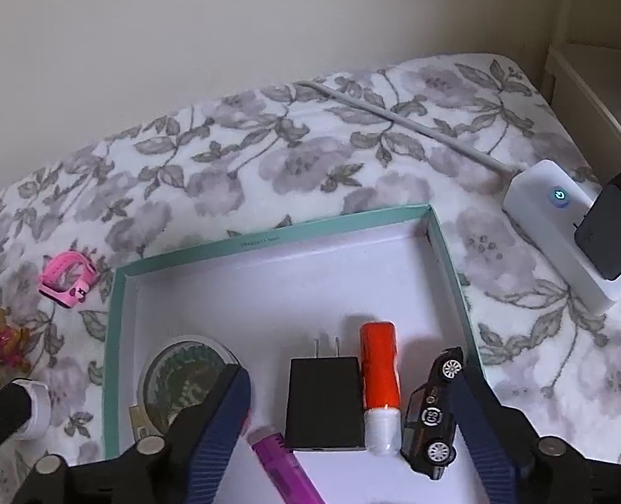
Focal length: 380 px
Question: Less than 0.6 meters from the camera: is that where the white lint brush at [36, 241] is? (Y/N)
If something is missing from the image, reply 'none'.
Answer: none

Question: Find the floral blanket. Give the pixel, then the depth in m. If something is missing from the image, reply 'none'.
Answer: [341, 132], 0.326 meters

Question: Estimate how far from the lens the point at [140, 84] is. Report lengths in m. Number only.
Answer: 0.368

